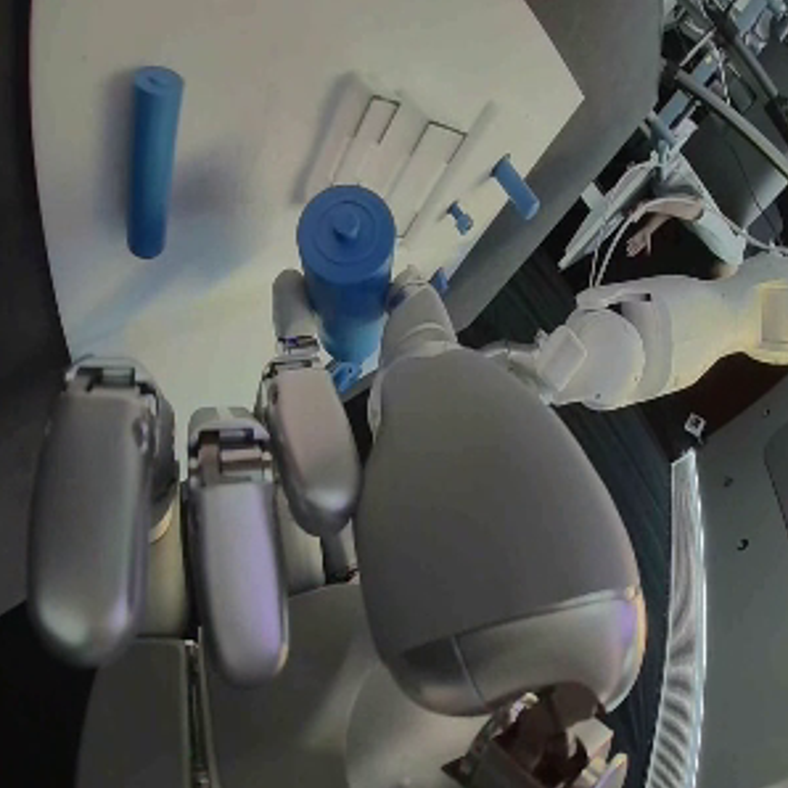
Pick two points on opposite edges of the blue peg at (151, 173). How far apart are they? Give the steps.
True size ~ 4.9 cm
Endpoints: (147, 258), (158, 68)
Size in pixels = sqrt((158 - 147)**2 + (258 - 68)**2) = 190 px
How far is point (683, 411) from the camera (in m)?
2.388
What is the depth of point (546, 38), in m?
0.170
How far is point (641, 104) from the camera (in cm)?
41.6
